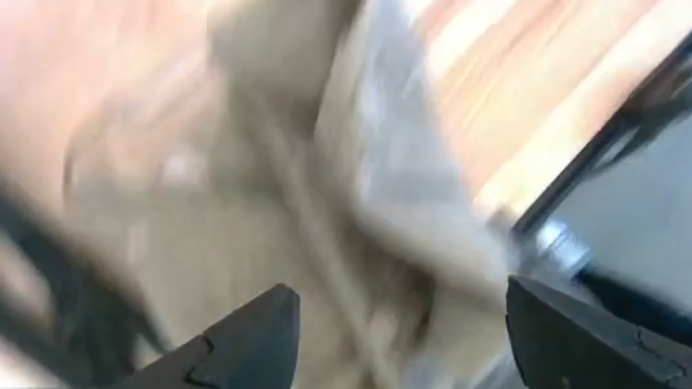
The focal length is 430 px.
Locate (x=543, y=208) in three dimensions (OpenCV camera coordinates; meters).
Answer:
(0.180, 0.013, 0.388)

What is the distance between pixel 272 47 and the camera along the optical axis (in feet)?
1.096

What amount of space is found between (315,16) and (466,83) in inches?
5.29

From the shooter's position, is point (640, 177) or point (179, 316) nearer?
point (179, 316)

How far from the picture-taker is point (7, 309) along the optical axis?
291mm

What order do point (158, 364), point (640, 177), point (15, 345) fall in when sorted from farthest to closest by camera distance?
1. point (640, 177)
2. point (15, 345)
3. point (158, 364)

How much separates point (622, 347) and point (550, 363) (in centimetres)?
2.0

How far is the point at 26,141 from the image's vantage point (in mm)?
306

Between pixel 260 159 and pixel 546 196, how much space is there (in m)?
0.255

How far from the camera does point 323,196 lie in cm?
32.4

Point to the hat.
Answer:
(370,171)

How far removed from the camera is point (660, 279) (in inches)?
16.57

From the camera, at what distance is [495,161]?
0.375 metres

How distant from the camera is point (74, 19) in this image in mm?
308

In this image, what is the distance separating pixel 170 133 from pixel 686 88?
1.352 ft

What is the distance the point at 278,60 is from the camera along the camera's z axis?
0.335m

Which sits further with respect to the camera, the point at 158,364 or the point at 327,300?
the point at 327,300

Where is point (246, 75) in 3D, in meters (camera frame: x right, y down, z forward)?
(-0.075, -0.090, 0.332)
